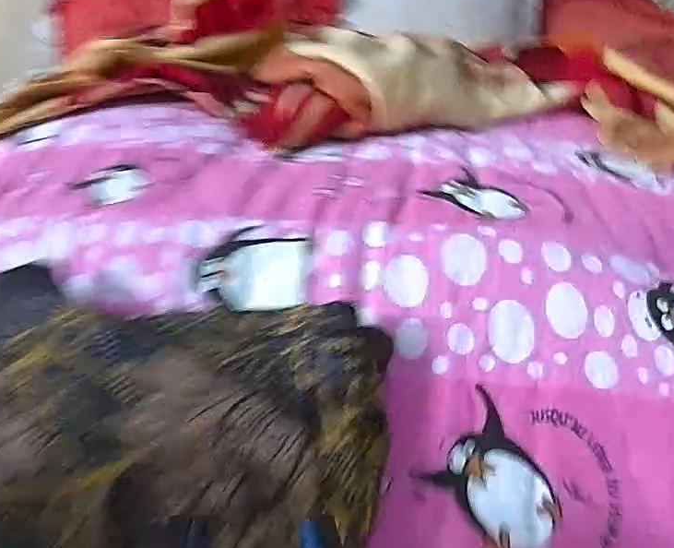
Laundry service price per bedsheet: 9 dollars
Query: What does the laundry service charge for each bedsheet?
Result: The laundry service charges 9 dollars per bedsheet.
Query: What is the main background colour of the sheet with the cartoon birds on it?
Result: Pink
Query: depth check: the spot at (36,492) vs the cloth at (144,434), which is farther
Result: The cloth at (144,434) is the farther one.
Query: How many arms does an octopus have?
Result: An octopus has eight arms.
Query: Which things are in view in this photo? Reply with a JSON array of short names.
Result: ["patterned bedsheet", "crumpled blanket", "dark mottled item"]
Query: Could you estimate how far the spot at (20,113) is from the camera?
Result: 34.7 centimetres.
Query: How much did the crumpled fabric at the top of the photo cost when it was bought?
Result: The photo doesn't show what it cost, so I can't tell.
